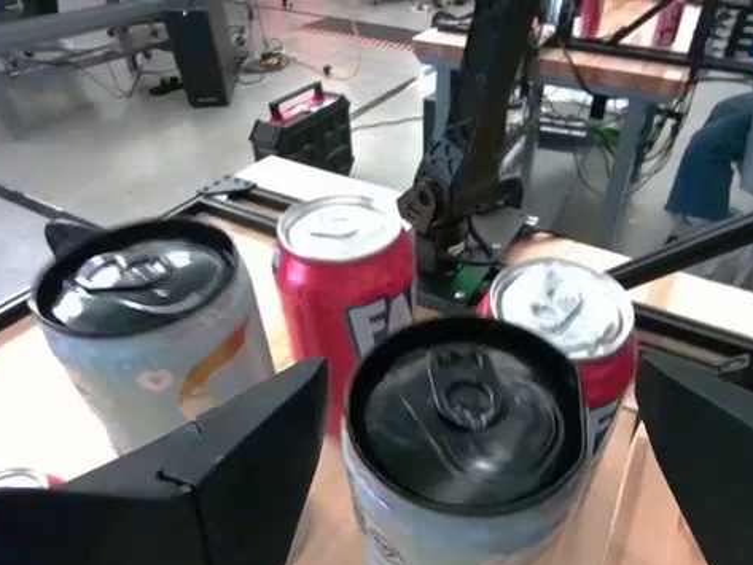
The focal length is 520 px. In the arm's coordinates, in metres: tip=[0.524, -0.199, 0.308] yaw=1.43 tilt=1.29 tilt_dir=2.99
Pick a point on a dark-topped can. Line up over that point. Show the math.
Dark-topped can: pixel (462, 419)
Spot straight below the gripper: (485, 401)
Error right in the picture ≈ -0.004 m
Error up in the picture ≈ -0.005 m
Picture right, in the arm's axes = (cos(yaw), sin(yaw)) = (cos(1.43), sin(1.43)) = (0.140, 0.990)
Picture up, in the arm's axes = (-sin(yaw), cos(yaw)) = (-0.990, 0.140)
Move = error right × picture right + error up × picture up = -0.004 × (0.140, 0.990) + (-0.005) × (-0.990, 0.140) = (0.004, -0.005) m
Target = tip + move = (0.524, -0.199) + (0.004, -0.005) = (0.528, -0.204) m
Distance to move = √(0.004² + (-0.005)²) = 0.006 m
Already lined up (within 0.02 m)? 0.006 < 0.02, so yes
